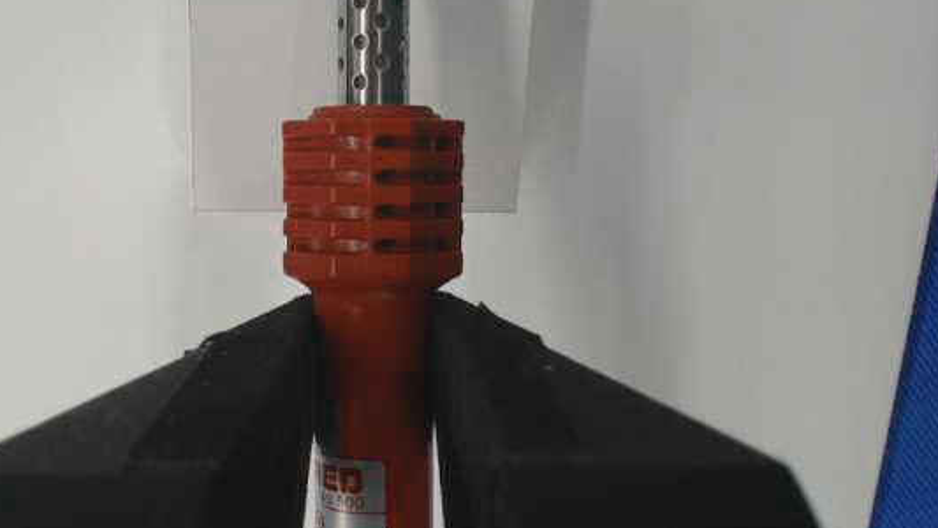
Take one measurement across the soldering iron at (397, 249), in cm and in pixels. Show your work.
Actual size ~ 2.4 cm
Edges: (285, 249), (461, 249)
Size in the image = 461 - 285 = 176 px
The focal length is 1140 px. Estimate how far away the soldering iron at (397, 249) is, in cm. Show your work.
Distance from the camera = focal length * actual size / size in the image = 1140 * 2.4 / 176 = 15.5 cm
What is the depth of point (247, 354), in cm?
12.1
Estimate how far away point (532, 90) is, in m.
0.209
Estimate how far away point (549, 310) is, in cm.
22.5
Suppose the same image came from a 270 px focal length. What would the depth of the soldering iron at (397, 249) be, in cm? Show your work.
Distance from the camera = focal length * actual size / size in the image = 270 * 2.4 / 176 = 3.7 cm
